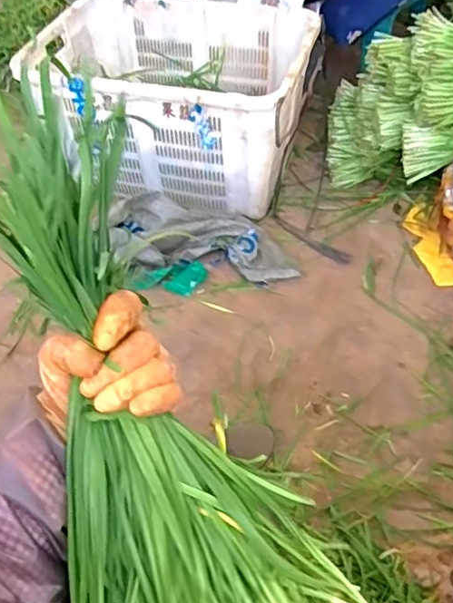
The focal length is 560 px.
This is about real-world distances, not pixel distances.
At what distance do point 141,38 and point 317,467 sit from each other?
131.6 centimetres

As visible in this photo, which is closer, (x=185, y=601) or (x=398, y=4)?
(x=185, y=601)

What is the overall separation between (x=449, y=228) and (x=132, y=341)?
124.7cm

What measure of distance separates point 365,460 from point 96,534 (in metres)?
0.77

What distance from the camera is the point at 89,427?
363 millimetres

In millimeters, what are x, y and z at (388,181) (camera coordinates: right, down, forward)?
(452, -333, 1581)

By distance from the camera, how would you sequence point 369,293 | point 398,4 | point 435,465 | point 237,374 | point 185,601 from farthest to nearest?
1. point 398,4
2. point 369,293
3. point 237,374
4. point 435,465
5. point 185,601

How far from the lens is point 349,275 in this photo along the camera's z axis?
1.35 metres

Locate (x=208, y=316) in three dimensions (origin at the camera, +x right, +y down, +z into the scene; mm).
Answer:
(-43, 34, 1305)

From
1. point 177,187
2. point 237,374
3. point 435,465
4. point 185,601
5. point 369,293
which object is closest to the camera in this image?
point 185,601

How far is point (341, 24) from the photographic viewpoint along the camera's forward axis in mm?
1727

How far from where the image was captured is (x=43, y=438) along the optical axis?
14.60 inches

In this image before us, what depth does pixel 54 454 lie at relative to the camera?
0.37 metres

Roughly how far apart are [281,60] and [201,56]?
0.781ft

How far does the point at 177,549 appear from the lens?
13.91 inches

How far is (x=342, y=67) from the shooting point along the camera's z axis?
69.28 inches

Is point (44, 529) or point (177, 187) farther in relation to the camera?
point (177, 187)

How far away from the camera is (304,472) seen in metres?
1.05

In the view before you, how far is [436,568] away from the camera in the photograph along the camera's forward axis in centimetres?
85.3

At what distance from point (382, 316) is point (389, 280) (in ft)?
0.38

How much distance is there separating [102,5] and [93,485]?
1.61 metres

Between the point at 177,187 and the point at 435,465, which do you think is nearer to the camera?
the point at 435,465

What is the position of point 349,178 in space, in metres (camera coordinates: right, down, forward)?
(0.345, -0.344, 1.585)
